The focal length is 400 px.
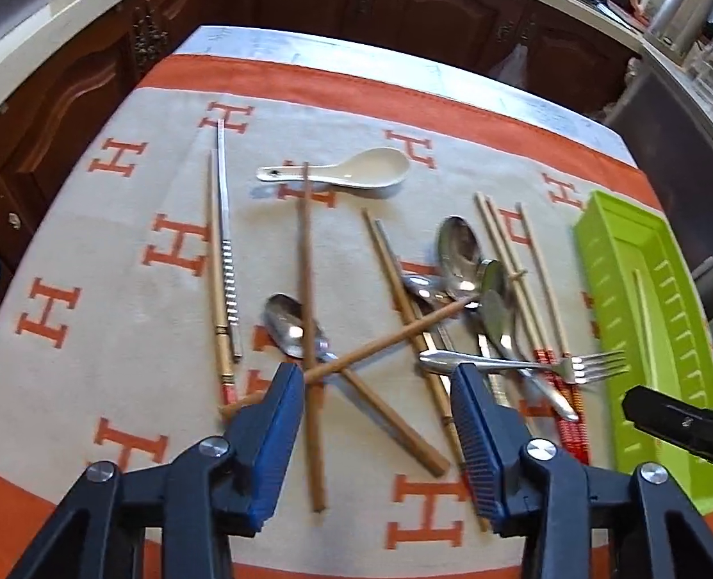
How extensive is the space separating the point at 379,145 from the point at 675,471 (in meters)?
0.405

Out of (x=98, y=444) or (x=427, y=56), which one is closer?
(x=98, y=444)

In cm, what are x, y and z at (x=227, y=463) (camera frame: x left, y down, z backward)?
(2.9, 3.9, -7.9)

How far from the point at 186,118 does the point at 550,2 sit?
912 millimetres

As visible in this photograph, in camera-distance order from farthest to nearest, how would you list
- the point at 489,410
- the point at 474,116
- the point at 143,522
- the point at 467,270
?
the point at 474,116 → the point at 467,270 → the point at 489,410 → the point at 143,522

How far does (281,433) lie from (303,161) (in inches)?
10.44

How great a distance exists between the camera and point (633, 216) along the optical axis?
13.06 inches

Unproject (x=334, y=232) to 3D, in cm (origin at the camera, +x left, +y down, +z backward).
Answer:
(1.6, -4.2, -28.7)

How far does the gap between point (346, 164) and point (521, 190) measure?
178mm

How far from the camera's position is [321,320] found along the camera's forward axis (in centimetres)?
25.0

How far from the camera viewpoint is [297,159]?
31.8cm

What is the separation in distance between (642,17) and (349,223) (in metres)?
1.377

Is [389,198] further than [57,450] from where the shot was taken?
Yes

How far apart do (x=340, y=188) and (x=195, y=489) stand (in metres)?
0.271

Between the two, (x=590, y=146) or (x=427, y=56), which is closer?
(x=590, y=146)

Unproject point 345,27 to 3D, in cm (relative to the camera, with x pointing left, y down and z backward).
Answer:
(3.3, -64.8, -82.0)

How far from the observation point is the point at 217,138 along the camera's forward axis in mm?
315

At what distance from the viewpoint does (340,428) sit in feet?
0.715

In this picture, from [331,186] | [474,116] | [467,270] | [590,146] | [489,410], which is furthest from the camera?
[590,146]

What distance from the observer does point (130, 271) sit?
23.9 centimetres

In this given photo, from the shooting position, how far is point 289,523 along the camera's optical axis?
0.605 feet

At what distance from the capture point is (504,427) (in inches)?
3.53

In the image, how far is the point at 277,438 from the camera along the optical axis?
9.4cm
